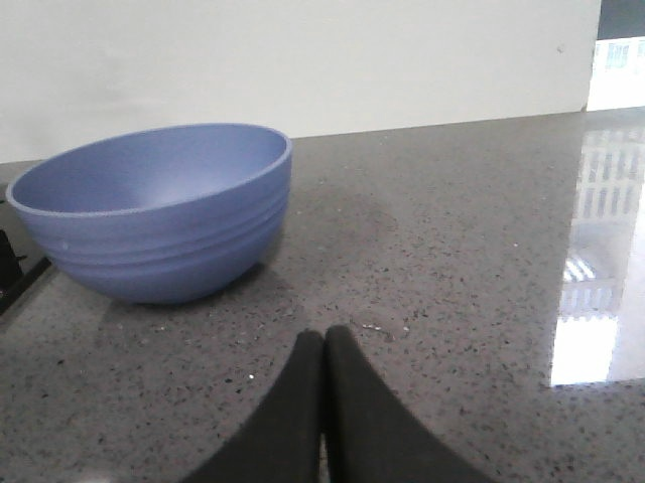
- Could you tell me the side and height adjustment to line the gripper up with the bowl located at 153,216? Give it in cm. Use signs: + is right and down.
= -7.3, -0.3
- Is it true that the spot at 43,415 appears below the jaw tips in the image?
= Yes.
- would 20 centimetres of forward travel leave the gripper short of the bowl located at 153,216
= No.
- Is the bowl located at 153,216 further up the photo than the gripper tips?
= Yes.
